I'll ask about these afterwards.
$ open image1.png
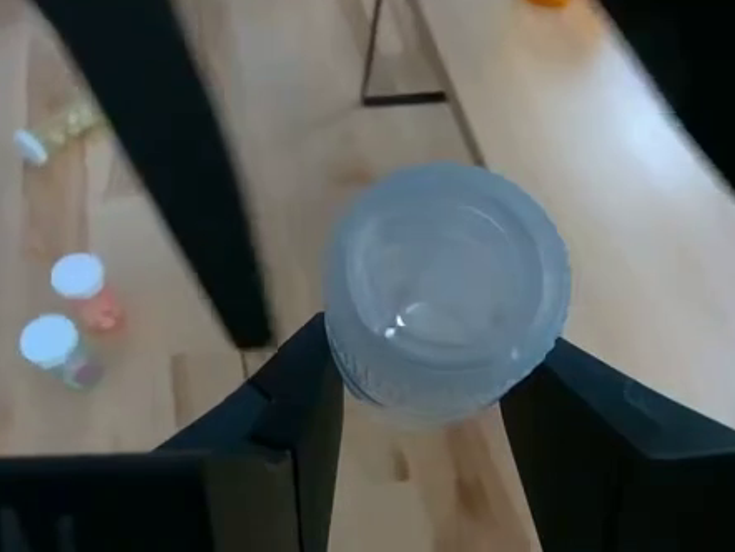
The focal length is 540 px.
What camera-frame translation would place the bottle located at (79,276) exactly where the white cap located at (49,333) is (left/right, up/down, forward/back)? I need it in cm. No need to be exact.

left: 1 cm, down: 3 cm, back: 2 cm

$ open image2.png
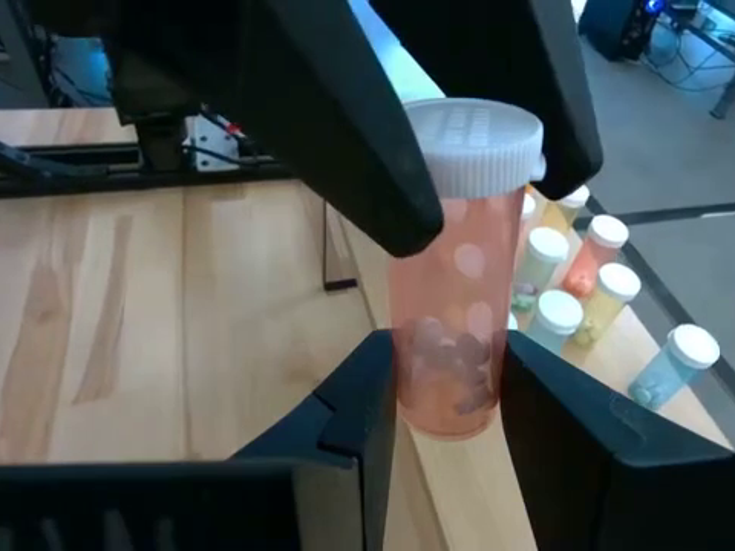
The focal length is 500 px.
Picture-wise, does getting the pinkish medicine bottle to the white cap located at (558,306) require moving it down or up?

down

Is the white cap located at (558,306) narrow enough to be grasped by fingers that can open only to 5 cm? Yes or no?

yes

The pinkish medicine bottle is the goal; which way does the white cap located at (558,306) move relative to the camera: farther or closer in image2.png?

closer

